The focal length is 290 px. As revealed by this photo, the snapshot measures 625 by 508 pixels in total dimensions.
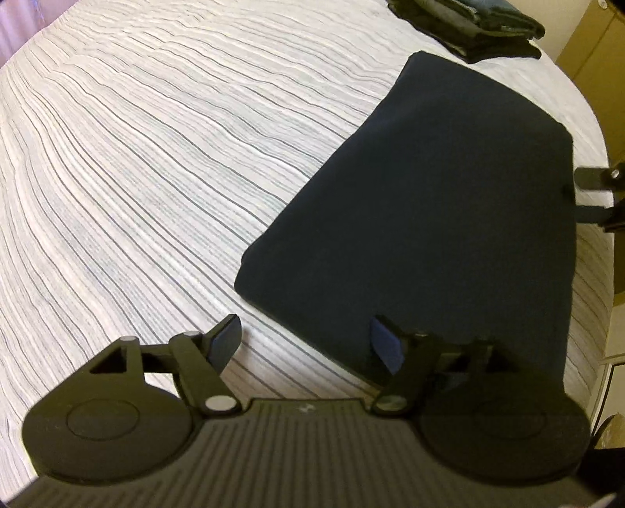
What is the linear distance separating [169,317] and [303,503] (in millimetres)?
173

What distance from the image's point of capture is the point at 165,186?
0.22 meters

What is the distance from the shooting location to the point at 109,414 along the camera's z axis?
1.87 inches

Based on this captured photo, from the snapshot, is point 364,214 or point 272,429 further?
point 364,214

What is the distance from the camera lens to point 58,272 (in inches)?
7.31

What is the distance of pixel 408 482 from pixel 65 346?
0.25 m

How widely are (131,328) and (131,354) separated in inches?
4.88

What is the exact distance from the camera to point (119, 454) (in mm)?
39

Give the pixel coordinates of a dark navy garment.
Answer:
[429,203]

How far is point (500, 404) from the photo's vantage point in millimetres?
51

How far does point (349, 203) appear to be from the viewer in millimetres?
189

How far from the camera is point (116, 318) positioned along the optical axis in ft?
0.58

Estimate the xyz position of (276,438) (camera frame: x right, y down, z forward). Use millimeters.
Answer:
(-7, 39, 53)

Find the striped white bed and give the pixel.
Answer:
(156, 176)

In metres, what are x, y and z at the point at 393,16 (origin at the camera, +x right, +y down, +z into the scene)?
(0.158, -0.440, 0.380)

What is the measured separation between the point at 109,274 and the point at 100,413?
0.586 ft

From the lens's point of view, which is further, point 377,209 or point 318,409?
point 377,209

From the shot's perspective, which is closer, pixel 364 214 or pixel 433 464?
pixel 433 464

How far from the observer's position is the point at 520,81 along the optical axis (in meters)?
0.34
